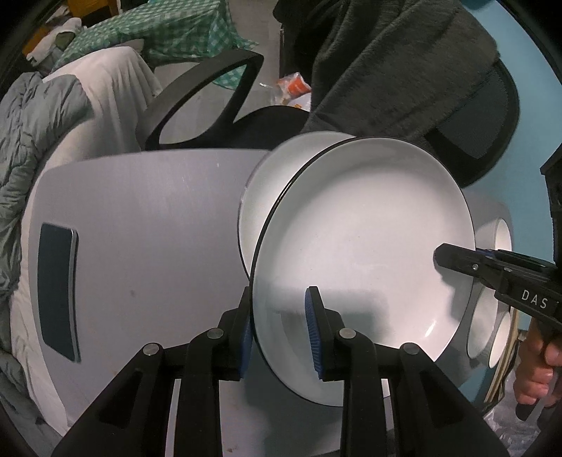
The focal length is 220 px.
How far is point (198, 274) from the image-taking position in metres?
0.17

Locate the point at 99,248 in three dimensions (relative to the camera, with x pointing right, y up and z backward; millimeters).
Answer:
(-166, -11, -150)

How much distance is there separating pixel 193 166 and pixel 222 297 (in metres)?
0.12

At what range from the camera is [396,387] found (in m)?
0.06

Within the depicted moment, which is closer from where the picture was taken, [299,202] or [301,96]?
[299,202]

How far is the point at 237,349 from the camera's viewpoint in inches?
2.75

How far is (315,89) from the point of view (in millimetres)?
352

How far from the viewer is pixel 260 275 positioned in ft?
0.34

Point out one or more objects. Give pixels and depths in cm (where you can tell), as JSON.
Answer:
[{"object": "dark phone", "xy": [56, 292]}, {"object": "dark grey garment", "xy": [393, 70], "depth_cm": 24.3}, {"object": "black office chair", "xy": [211, 95], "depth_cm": 86.4}]

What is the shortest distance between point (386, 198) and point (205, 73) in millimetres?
312

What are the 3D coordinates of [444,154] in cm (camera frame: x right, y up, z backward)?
(31.7, 15.7, -30.9)

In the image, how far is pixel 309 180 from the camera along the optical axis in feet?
0.35

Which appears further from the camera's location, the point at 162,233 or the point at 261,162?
the point at 162,233

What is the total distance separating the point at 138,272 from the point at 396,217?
0.20m

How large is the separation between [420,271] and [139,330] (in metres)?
0.23

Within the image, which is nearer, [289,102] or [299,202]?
[299,202]

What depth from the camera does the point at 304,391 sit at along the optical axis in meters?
0.10

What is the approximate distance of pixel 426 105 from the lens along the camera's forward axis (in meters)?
0.26
